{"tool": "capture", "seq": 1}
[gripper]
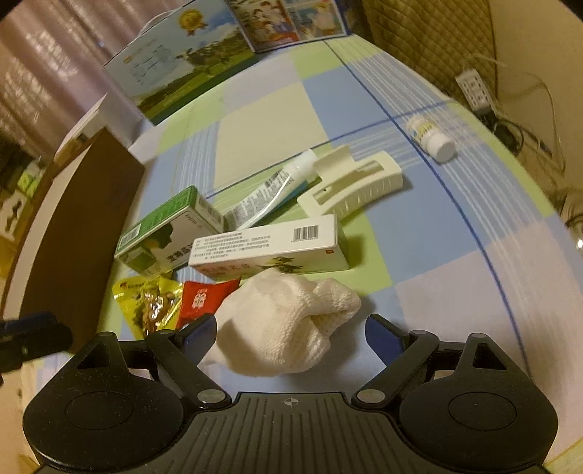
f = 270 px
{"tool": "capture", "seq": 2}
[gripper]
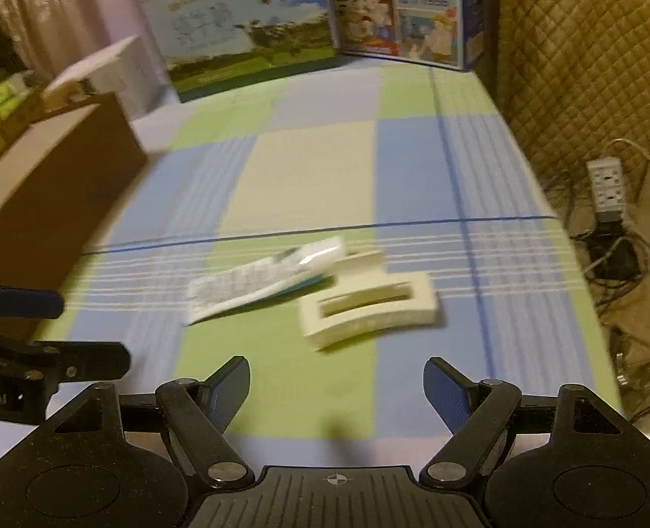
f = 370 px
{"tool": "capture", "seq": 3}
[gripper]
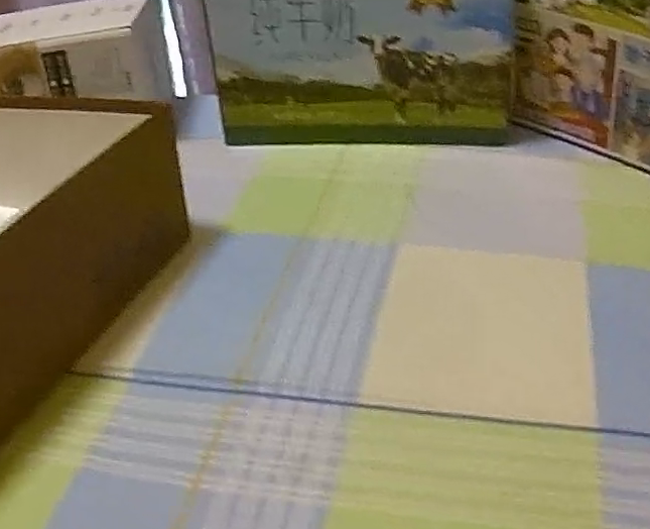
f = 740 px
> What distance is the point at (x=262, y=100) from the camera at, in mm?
677 millimetres
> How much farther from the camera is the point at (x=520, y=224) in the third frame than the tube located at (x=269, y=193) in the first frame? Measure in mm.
333 millimetres
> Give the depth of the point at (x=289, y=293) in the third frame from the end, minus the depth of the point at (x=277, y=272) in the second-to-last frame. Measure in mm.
-141 millimetres
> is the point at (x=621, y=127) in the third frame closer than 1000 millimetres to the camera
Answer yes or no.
Yes
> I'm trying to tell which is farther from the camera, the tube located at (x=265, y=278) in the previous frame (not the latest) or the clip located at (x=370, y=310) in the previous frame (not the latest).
The tube
